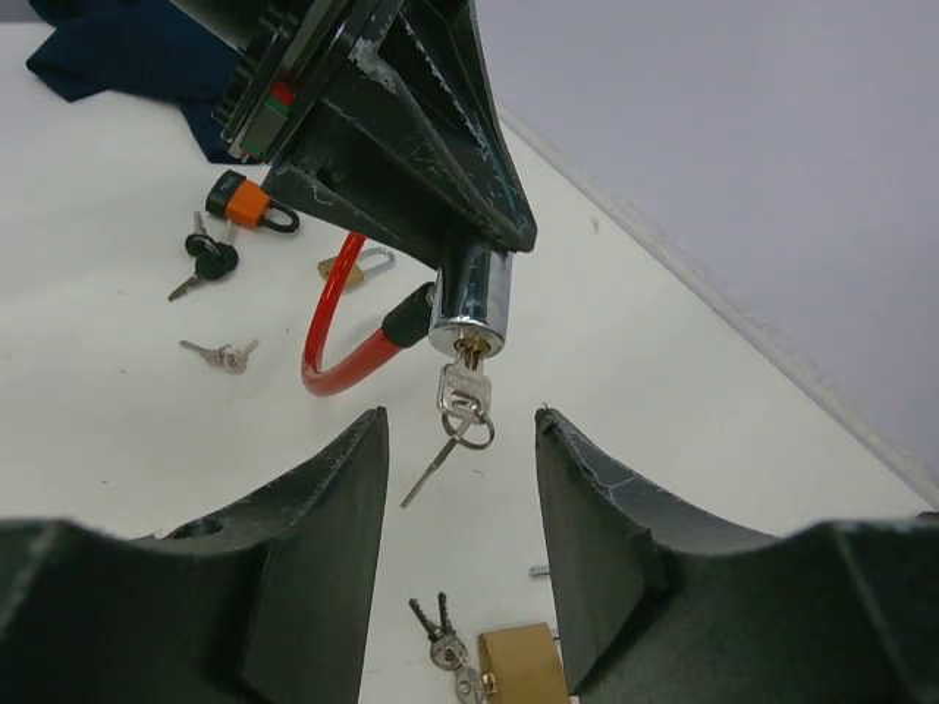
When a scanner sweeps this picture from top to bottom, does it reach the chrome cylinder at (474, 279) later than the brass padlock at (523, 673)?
No.
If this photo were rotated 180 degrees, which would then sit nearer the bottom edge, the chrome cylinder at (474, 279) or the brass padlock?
The chrome cylinder.
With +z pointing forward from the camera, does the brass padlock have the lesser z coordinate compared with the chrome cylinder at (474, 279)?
No.
